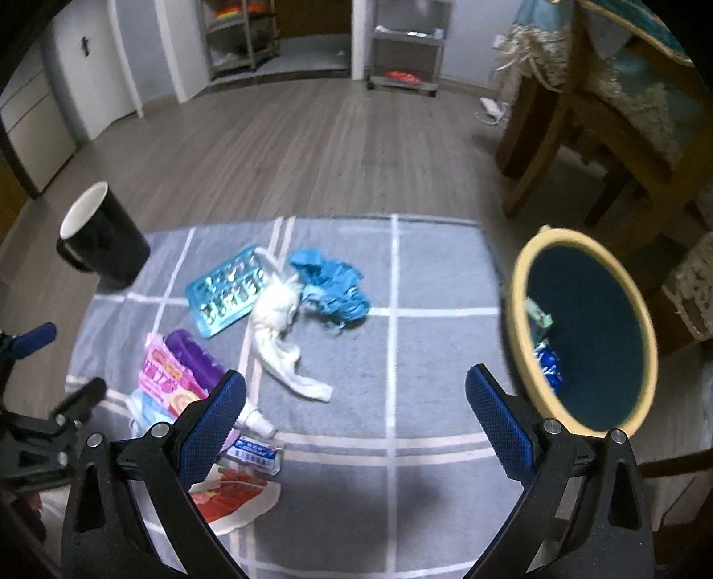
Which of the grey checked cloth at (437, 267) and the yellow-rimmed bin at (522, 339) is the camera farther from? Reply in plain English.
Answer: Of the grey checked cloth at (437, 267) and the yellow-rimmed bin at (522, 339), the one farther from the camera is the grey checked cloth.
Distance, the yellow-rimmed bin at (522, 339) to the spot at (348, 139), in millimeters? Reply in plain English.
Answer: The Euclidean distance from the yellow-rimmed bin at (522, 339) to the spot at (348, 139) measures 822 millimeters.
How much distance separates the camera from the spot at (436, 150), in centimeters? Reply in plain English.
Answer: Relative to the camera, the spot at (436, 150) sits at a depth of 78.0 centimeters.
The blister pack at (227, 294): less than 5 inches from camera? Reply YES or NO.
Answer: NO
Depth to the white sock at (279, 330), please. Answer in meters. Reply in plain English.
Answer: The depth of the white sock at (279, 330) is 0.216 meters.
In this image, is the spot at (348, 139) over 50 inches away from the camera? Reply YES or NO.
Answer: NO
